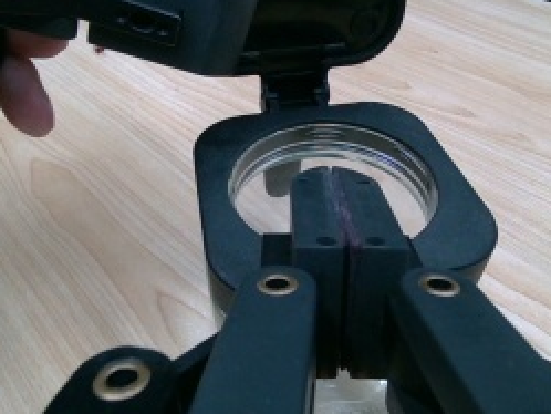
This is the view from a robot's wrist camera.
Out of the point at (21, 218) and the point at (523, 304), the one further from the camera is the point at (21, 218).
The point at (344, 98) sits 32 cm from the camera.
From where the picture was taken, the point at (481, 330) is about 6 cm away.
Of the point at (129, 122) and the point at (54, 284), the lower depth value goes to the point at (54, 284).
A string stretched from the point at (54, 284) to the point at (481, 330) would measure 19 cm.
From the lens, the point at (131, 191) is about 25 cm away.
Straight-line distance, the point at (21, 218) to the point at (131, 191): 5 cm.
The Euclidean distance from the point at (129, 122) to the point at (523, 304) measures 24 cm.
